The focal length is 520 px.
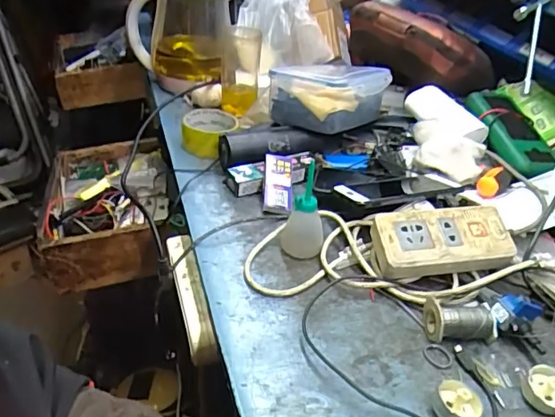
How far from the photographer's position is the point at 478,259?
0.55 metres

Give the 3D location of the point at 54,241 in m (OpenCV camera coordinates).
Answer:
(-0.332, 0.050, 0.786)

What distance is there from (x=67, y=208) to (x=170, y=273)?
33.0 centimetres

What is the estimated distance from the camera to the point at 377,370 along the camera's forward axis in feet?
1.55

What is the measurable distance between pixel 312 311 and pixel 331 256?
0.343 feet

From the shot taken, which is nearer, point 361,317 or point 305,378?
point 305,378

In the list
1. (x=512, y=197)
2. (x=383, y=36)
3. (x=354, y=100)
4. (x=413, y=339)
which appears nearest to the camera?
(x=413, y=339)

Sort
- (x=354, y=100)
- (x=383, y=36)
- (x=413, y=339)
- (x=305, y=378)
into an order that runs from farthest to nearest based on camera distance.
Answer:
(x=383, y=36) → (x=354, y=100) → (x=413, y=339) → (x=305, y=378)

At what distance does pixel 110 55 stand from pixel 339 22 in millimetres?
748

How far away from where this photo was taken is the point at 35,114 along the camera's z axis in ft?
6.00

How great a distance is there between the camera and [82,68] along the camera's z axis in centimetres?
145.1

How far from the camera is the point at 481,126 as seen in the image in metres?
0.81

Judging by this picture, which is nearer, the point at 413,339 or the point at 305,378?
the point at 305,378

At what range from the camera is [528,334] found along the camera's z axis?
495 millimetres

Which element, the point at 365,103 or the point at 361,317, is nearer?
the point at 361,317

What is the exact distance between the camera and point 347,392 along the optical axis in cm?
44.8

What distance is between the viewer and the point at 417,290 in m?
0.55

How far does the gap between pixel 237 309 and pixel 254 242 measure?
0.12 metres

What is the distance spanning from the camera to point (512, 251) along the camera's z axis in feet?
1.83

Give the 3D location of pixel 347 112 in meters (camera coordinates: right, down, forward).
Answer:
(0.108, -0.147, 0.794)

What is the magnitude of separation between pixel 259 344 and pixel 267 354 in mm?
13

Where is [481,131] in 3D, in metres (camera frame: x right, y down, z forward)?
(0.317, -0.119, 0.792)

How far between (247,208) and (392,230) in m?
0.21
